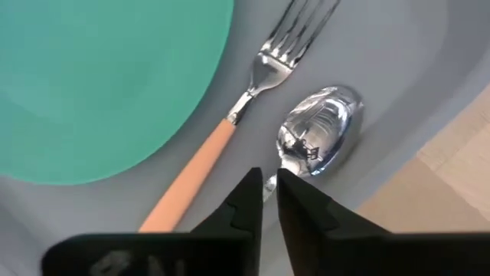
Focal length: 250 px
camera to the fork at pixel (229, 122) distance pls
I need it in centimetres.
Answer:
15.9 centimetres.
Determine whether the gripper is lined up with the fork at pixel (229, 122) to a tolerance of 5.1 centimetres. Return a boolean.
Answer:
True
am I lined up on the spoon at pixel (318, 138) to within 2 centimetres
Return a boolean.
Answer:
False
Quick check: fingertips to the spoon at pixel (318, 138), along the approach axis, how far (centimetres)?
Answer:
4.9 centimetres.
